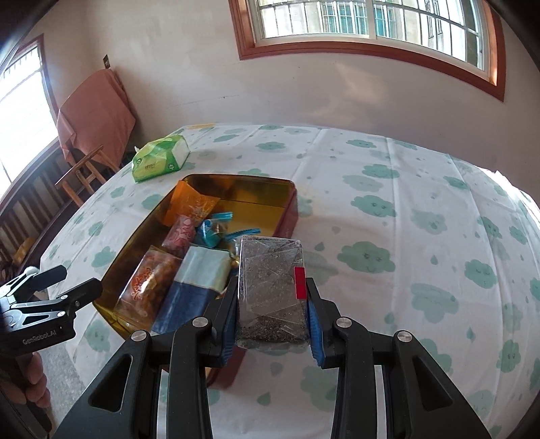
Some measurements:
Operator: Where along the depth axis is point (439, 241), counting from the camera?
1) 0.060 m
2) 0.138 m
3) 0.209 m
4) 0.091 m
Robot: 3
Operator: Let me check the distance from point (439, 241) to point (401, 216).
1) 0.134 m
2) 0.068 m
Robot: 2
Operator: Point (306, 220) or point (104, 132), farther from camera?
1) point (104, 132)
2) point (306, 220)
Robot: 1
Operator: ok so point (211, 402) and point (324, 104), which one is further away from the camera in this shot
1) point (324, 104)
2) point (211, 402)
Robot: 1
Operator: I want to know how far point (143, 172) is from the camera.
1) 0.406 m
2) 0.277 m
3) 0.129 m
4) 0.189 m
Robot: 1
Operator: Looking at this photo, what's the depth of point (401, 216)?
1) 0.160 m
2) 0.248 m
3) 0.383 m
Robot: 2
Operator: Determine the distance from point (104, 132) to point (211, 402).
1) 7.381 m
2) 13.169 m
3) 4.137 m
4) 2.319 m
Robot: 4
